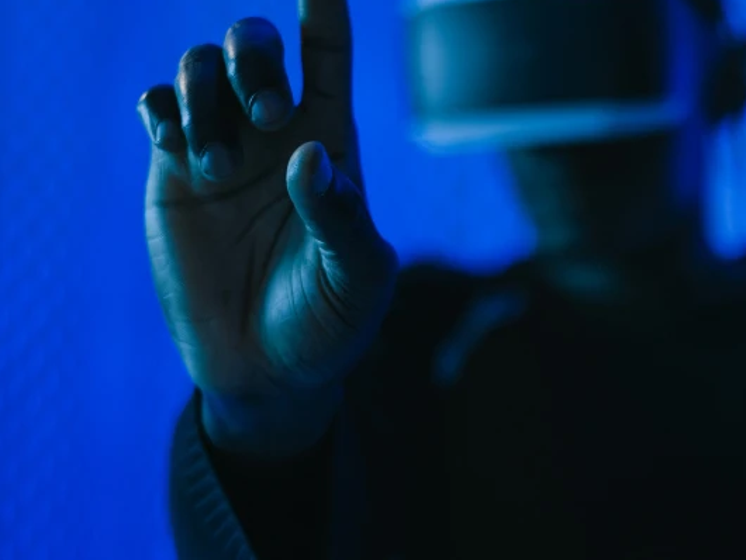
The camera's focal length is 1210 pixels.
Tell me the distance from the camera to the vr headset at (556,37). (Unit: mm) Leave out the unit. Answer: 751
Report the depth value at the black visor front at (541,51). (Unit: mm) Leave out the unit. Answer: 752
I want to know how far the headphone ear cup at (731,80) is from the camera. (Unit: mm) Leave out the unit. Answer: 850
